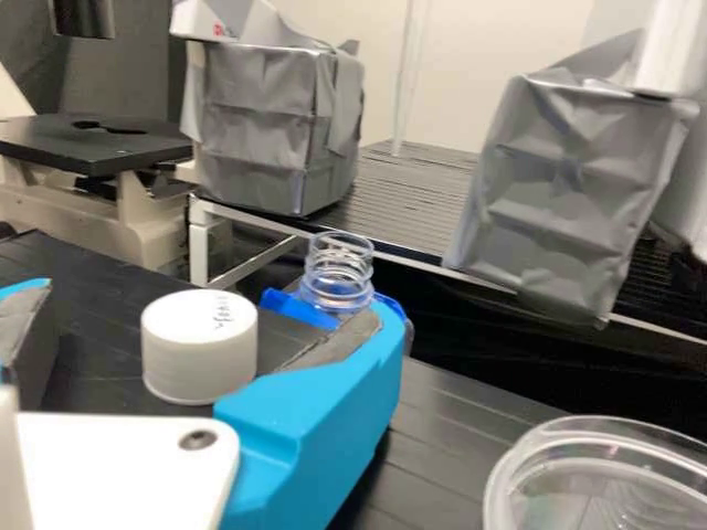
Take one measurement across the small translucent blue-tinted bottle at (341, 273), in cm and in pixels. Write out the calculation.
True size ≈ 3.6 cm
Endpoints: (305, 266), (370, 280)
Size in the image = √((370 - 305)² + (280 - 266)²) = 66 px
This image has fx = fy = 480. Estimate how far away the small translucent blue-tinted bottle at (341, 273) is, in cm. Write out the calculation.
Depth = focal length × true size / size in the image = 480 × 3.6 / 66 = 26.2 cm
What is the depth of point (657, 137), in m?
0.229
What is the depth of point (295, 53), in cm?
31.6
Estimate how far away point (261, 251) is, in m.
0.522
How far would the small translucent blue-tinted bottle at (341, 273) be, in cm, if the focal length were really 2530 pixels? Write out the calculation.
Depth = focal length × true size / size in the image = 2530 × 3.6 / 66 = 138.0 cm
